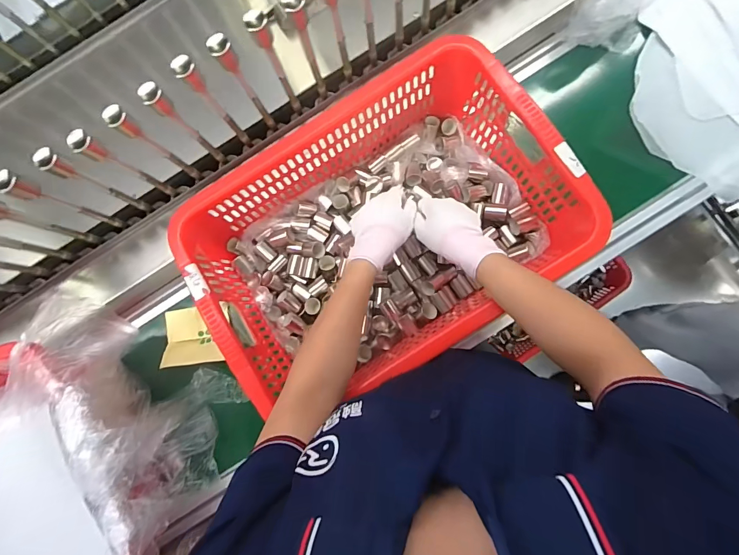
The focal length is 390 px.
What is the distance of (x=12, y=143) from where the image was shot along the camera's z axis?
0.805 metres

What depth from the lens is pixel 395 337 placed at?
1.972 ft

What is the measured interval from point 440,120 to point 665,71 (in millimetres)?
401

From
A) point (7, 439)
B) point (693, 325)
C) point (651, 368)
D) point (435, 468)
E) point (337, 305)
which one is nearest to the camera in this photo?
point (435, 468)

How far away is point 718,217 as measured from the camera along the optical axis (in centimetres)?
142.6

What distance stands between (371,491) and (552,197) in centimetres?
48.6

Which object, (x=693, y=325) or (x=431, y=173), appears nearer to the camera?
(x=431, y=173)

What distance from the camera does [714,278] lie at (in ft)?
4.760

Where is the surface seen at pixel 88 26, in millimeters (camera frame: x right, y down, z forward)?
(-515, -460, 715)

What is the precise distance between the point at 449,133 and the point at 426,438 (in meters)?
0.553

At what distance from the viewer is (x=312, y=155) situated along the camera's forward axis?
0.585 meters

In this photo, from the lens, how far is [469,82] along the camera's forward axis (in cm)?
58.0

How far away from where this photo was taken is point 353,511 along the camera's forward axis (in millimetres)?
232

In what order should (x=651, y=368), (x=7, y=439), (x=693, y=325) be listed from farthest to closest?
(x=693, y=325) > (x=7, y=439) > (x=651, y=368)

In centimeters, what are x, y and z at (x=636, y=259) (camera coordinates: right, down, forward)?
(115.8, -7.6, 169.2)

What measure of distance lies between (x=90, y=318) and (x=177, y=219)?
23.4 centimetres

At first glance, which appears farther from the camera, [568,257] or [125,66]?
[125,66]

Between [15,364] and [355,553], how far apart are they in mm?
594

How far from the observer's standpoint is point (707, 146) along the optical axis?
656 millimetres

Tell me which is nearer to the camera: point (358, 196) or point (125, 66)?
point (358, 196)

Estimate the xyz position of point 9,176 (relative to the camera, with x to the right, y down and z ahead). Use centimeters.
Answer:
(-43.6, -12.2, 47.3)

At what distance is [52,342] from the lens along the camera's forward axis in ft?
1.888

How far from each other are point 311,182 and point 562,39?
0.523 meters
